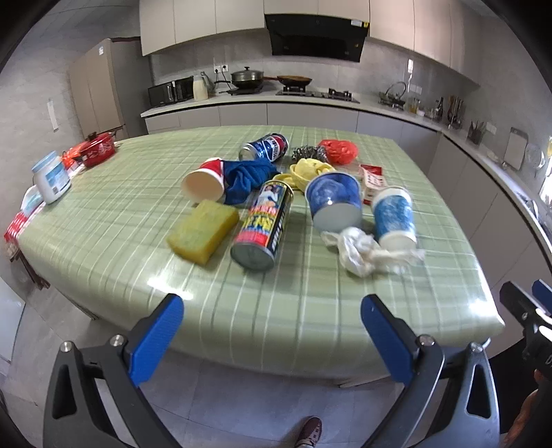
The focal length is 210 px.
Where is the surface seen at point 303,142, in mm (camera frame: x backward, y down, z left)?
(-536, -256, -93)

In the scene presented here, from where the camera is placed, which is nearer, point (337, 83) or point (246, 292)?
point (246, 292)

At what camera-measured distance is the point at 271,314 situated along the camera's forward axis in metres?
0.210

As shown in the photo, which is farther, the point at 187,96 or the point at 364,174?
the point at 187,96

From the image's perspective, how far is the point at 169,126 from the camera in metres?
1.715

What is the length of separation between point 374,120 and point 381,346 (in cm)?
186.8

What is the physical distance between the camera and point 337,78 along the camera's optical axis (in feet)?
5.267

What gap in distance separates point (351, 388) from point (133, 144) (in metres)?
1.465

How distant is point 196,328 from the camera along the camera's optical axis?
0.677ft

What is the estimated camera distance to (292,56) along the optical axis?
4.972 feet

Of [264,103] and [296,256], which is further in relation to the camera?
[264,103]

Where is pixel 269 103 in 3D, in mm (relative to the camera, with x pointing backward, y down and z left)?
(-1485, -1084, 4)

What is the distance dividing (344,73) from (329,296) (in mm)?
2263

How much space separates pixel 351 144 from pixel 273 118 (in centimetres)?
140.4

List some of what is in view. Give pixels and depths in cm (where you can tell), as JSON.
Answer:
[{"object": "yellow sponge", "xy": [204, 231], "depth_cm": 26.7}, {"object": "tall can", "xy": [264, 224], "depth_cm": 23.7}, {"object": "crumpled white tissue", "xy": [362, 250], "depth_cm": 23.0}, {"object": "red cup", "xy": [205, 181], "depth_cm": 31.8}, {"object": "white jar", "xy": [52, 177]}, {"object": "blue cloth", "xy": [247, 177], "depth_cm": 33.8}]

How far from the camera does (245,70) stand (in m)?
1.520

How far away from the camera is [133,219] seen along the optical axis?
0.325 metres

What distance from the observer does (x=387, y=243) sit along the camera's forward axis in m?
0.229
